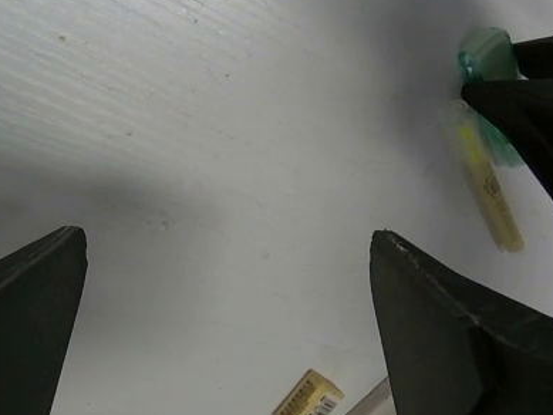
Input: Tell me the depth offset from the point at (70, 110) to the point at (56, 400). [cm]
Output: 4.2 cm
Input: Tell me the depth offset from the point at (383, 286) to the point at (174, 77). [cm]
Output: 7.4 cm
Input: Tell me the depth offset from the point at (499, 407) to the point at (231, 365). [cm]
Output: 20.4 cm
Input: Depth estimate for the point at (511, 171), please. [cm]
Output: 32.8 cm
Input: How far is the point at (499, 407) from the point at (70, 110) (cm)?
Output: 17.1 cm
Input: In three-dimensional space, how far apart are the point at (383, 286) and the point at (174, 77) (cm)?
Output: 12.0 cm
